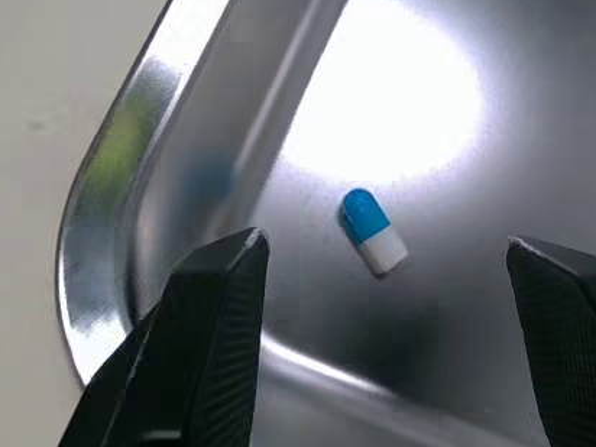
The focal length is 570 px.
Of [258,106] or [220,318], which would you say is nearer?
[220,318]

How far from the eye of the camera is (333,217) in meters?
0.125

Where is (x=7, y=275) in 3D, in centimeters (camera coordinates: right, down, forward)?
(-5.8, 1.1, 11.9)

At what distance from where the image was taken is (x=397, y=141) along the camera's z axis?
129 mm

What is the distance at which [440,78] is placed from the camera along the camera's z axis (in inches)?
5.19

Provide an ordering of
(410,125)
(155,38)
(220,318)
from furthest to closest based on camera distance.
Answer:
(410,125) > (155,38) > (220,318)

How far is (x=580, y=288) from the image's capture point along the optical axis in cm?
7.1

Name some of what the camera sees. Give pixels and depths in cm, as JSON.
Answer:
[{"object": "blue-white capsule", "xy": [375, 233], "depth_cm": 12.3}]

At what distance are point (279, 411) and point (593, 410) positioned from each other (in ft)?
0.188

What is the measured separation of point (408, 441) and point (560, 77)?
93mm

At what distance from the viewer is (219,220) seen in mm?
116

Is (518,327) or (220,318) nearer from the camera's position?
(220,318)

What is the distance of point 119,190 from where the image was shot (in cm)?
10.1

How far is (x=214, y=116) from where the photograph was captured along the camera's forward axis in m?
0.112

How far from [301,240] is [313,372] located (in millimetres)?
28

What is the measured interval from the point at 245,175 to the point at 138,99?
27mm

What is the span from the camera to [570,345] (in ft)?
0.243

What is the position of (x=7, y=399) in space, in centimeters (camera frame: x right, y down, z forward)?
(-5.6, 3.4, 11.4)
